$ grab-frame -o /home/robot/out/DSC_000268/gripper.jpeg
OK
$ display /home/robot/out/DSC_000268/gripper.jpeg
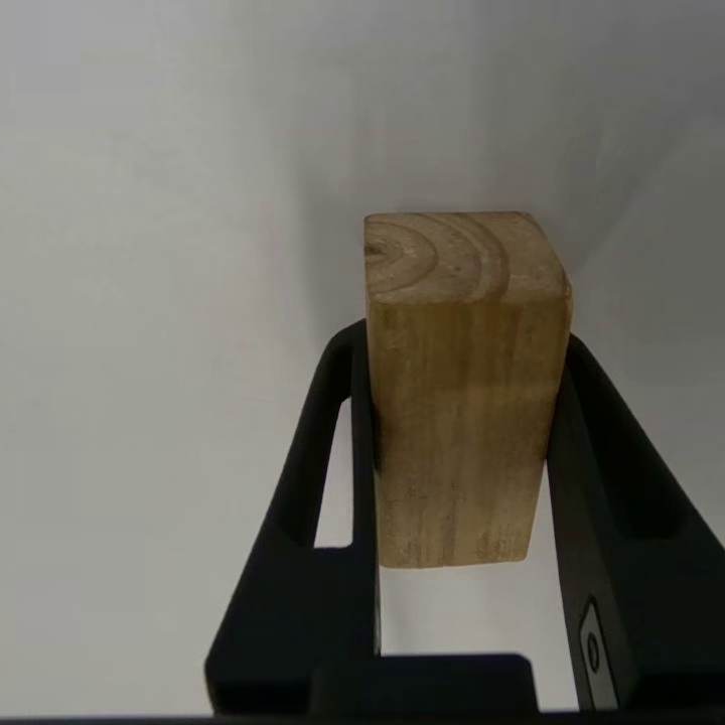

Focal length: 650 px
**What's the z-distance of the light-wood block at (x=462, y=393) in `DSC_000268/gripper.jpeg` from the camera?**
about 98 millimetres

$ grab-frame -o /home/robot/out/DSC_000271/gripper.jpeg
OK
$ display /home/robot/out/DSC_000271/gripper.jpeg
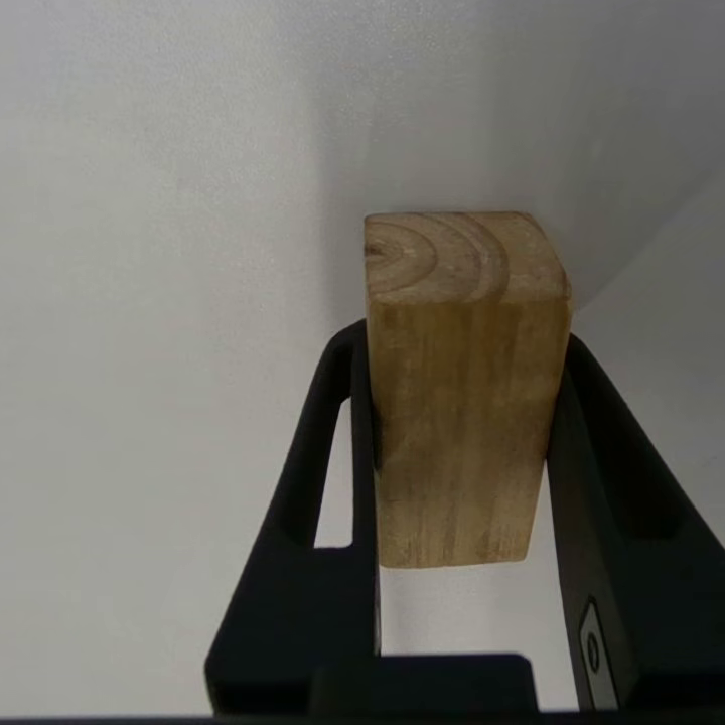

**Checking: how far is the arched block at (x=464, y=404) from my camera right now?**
about 91 millimetres

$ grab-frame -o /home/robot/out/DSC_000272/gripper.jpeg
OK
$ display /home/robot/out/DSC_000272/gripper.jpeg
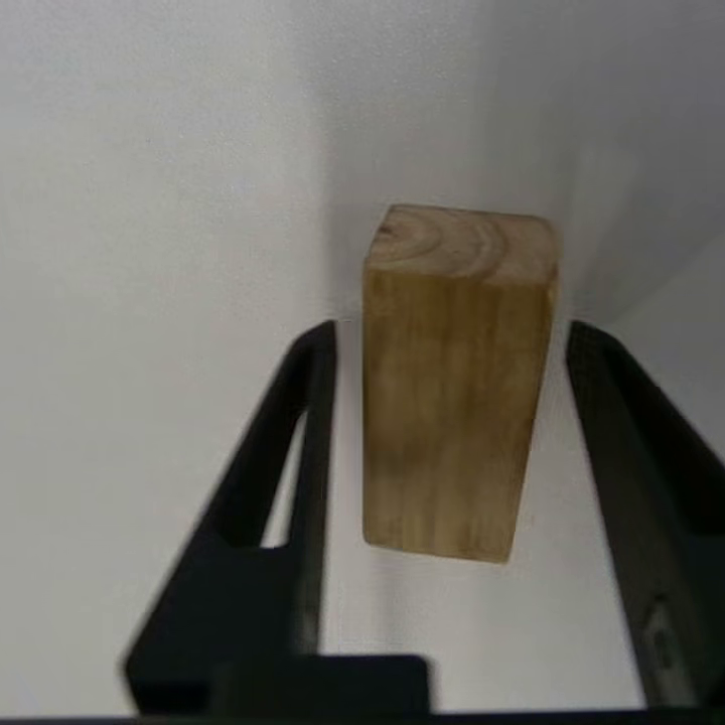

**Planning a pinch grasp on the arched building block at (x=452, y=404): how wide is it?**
about 31 millimetres

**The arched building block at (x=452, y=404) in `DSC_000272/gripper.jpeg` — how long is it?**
about 69 millimetres

